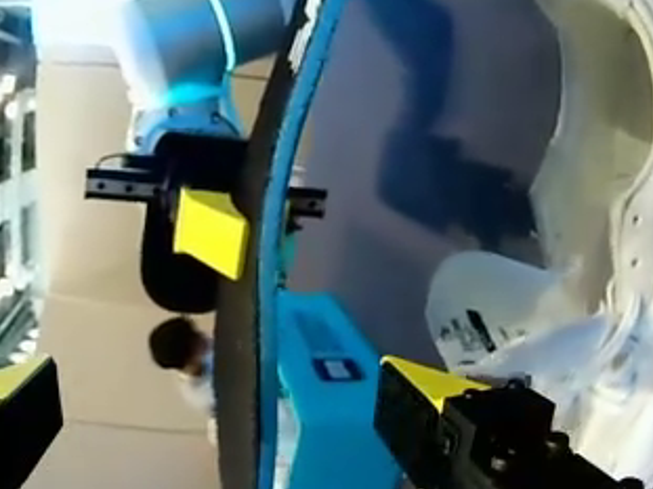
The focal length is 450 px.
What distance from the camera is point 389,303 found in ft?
1.86

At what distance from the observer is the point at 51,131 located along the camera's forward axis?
6.652 ft

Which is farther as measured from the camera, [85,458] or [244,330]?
[85,458]

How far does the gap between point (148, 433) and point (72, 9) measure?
226.6 cm

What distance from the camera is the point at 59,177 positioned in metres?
2.16

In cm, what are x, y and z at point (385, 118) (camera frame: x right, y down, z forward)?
(8.8, -17.5, 61.3)

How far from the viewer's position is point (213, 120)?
0.33 m

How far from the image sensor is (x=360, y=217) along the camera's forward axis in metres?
0.69

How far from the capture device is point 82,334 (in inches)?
95.74

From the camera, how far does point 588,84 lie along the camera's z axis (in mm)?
193

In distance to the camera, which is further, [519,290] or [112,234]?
[112,234]

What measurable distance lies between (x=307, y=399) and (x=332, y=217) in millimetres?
412

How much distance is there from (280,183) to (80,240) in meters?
2.67

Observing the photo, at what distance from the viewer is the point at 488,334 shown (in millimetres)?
170

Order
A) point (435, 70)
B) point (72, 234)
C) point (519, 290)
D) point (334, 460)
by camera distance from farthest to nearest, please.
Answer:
point (72, 234) > point (435, 70) > point (334, 460) > point (519, 290)

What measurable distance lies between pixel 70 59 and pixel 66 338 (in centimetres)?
168.7

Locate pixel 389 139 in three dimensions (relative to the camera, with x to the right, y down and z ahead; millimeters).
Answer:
(89, -140, 595)

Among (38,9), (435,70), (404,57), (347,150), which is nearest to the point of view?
(435,70)

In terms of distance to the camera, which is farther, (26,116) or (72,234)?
(26,116)

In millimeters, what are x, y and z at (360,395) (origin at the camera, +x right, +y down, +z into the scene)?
(42, 164, 468)

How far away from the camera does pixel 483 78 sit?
0.40 meters

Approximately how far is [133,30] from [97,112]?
6.862ft

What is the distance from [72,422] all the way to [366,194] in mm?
2354
